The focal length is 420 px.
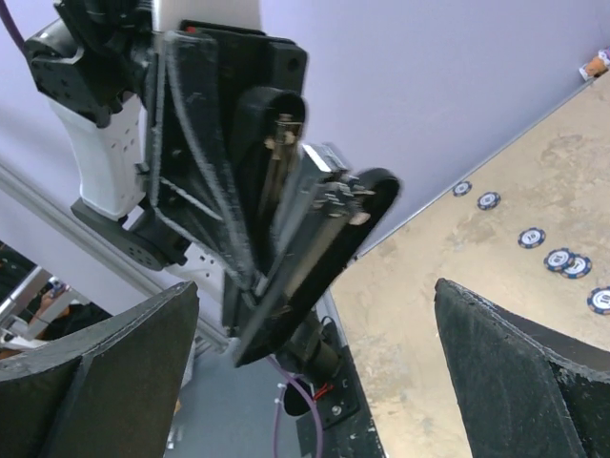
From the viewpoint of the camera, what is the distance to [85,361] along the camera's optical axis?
0.257ft

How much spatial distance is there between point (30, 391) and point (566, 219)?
69.6 cm

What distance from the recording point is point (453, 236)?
2.433 ft

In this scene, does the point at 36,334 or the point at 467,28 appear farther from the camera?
the point at 36,334

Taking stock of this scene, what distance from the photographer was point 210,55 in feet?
0.641

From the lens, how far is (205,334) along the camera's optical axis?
95.7 centimetres

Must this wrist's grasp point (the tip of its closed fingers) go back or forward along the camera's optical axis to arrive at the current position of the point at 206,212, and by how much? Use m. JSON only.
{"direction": "forward", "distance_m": 0.072}

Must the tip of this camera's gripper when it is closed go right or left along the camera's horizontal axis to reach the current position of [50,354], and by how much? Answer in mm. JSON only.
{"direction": "left", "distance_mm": 51}

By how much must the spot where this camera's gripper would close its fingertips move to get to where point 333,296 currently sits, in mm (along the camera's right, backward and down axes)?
(56, -706, 111)

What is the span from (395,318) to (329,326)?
137mm

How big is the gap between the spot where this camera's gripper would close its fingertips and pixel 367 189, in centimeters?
4.7

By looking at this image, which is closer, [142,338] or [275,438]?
[142,338]

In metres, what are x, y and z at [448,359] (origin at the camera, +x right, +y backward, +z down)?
(0.046, -0.132, 0.042)

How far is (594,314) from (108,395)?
56.6 centimetres

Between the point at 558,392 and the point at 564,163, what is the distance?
74.1 centimetres

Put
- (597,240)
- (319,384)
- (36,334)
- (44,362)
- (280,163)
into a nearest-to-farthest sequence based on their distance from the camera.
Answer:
1. (44,362)
2. (280,163)
3. (597,240)
4. (319,384)
5. (36,334)

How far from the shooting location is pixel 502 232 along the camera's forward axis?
67.1cm

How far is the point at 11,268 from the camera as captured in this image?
150.7cm

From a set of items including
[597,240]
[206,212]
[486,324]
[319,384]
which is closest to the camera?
[486,324]

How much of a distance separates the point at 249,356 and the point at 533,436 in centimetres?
16.9

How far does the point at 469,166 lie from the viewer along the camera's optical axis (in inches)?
35.07

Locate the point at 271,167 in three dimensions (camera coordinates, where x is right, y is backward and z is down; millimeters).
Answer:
(-16, -199, -29)

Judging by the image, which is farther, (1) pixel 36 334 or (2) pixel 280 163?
(1) pixel 36 334

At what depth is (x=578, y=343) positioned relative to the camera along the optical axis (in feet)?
0.283

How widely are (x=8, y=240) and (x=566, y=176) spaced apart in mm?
1188

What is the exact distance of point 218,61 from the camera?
203mm

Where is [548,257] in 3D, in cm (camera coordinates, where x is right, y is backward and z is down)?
(35.0, -58.0, 4.0)
